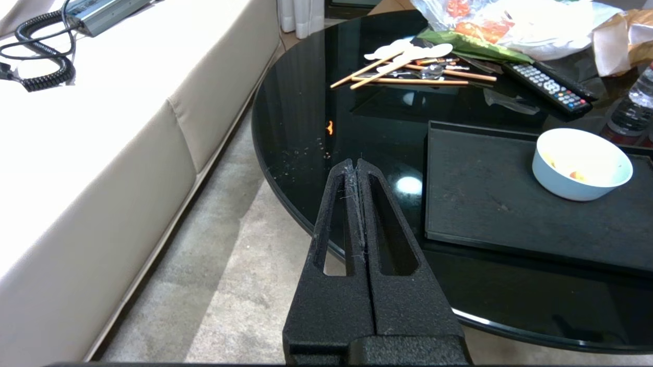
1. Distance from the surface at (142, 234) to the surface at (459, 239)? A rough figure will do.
about 27 inches
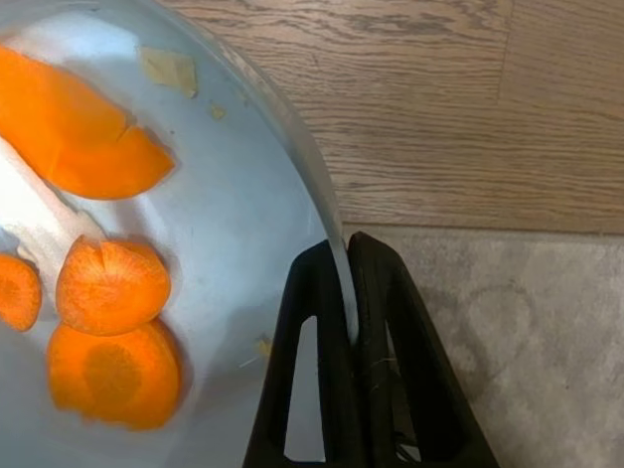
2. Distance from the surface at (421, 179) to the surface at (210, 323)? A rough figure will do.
about 24 inches
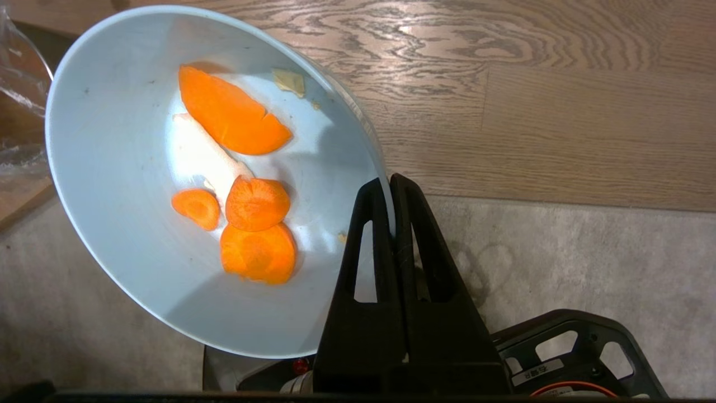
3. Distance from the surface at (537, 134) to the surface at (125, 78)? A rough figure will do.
about 30 inches
